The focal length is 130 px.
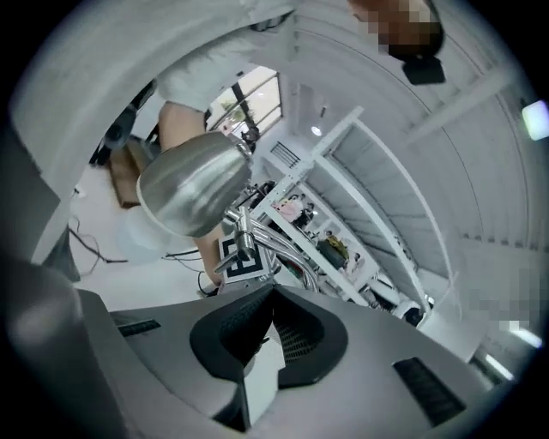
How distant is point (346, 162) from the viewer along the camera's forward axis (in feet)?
3.66

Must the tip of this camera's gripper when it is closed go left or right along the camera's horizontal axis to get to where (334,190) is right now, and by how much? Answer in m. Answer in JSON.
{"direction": "right", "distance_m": 0.449}

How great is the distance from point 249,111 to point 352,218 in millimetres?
5155

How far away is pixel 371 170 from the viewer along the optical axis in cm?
90.1

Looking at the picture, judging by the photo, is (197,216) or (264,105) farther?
(264,105)

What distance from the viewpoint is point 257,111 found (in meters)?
4.27

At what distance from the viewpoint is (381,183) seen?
0.92 metres

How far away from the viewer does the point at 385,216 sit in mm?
1160

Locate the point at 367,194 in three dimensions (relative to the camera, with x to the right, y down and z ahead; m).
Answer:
(0.976, -0.266, 1.174)

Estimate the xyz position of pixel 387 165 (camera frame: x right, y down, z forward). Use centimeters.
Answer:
(81.2, -39.3, 71.6)

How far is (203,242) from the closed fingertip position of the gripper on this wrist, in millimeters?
134

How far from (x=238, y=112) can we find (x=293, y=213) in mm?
4851

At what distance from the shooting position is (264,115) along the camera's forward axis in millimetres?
4757

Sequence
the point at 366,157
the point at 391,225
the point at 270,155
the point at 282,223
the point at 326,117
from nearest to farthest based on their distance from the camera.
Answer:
the point at 282,223
the point at 366,157
the point at 391,225
the point at 326,117
the point at 270,155

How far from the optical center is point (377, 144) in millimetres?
650

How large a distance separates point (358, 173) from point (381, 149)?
1.497ft

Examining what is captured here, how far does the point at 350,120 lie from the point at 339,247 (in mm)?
952

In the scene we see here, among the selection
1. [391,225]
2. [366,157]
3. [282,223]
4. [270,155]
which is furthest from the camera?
[270,155]

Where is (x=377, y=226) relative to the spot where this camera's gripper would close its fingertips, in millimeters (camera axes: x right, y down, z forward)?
(633, -9, 562)

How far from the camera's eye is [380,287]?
765 millimetres

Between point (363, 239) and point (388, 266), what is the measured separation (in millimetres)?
369

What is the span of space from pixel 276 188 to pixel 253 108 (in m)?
5.24

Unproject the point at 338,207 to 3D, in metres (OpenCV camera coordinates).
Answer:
(0.585, -0.107, 1.111)

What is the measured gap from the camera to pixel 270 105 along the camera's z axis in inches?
173.70

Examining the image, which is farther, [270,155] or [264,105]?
[270,155]

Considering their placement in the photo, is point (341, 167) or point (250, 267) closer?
point (250, 267)

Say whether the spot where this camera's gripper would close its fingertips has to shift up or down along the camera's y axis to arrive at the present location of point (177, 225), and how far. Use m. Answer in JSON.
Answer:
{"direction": "up", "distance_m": 0.050}
